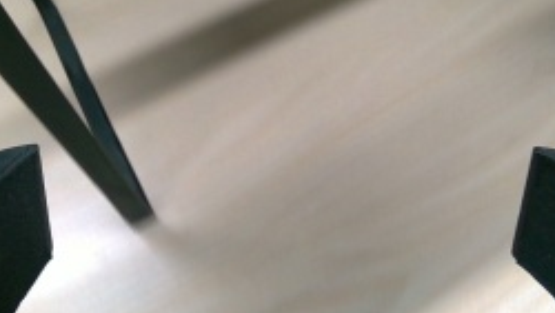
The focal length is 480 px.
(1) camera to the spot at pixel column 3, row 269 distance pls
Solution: roughly 8 cm
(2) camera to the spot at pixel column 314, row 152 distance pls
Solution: roughly 34 cm
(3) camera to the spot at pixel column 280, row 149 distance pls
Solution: roughly 34 cm
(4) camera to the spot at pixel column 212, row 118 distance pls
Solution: roughly 35 cm
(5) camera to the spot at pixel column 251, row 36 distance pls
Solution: roughly 39 cm
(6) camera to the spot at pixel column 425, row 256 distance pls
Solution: roughly 30 cm
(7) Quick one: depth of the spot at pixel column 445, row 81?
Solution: roughly 37 cm
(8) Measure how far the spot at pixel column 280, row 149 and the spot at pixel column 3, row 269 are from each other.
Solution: roughly 26 cm
